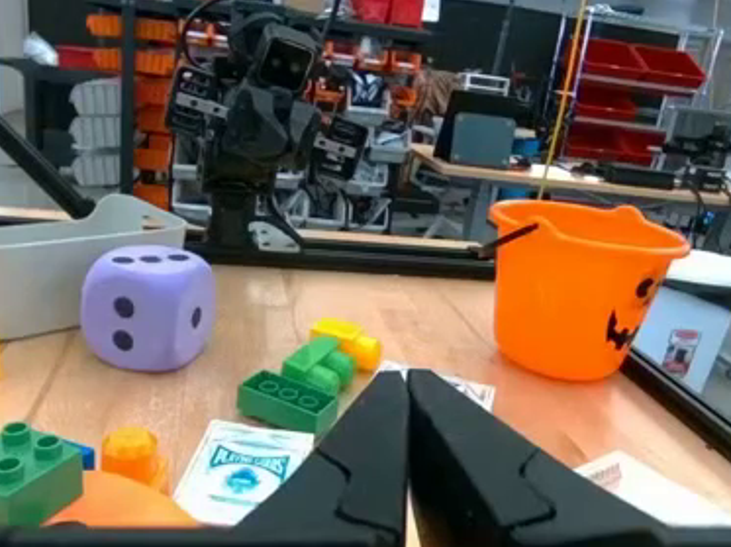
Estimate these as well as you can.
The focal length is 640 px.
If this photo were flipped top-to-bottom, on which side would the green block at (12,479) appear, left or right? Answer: left
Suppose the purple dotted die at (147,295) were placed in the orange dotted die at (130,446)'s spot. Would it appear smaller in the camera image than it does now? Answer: no
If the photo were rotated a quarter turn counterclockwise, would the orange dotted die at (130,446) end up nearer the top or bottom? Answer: bottom
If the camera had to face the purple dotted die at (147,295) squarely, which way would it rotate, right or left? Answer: left
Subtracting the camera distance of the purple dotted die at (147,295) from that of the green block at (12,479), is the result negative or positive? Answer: negative
